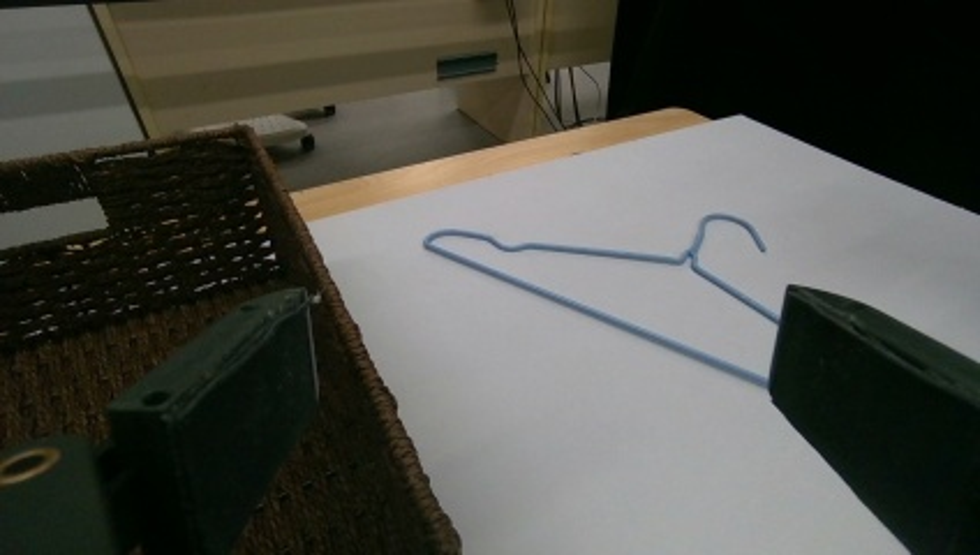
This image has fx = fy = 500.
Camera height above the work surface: 25.0 centimetres
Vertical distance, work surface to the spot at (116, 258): 5.0 centimetres
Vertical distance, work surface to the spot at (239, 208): 6.4 centimetres
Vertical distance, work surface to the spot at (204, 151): 10.8 centimetres
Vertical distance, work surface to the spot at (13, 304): 3.7 centimetres
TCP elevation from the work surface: 17.3 centimetres
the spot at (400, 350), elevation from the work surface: 0.0 centimetres
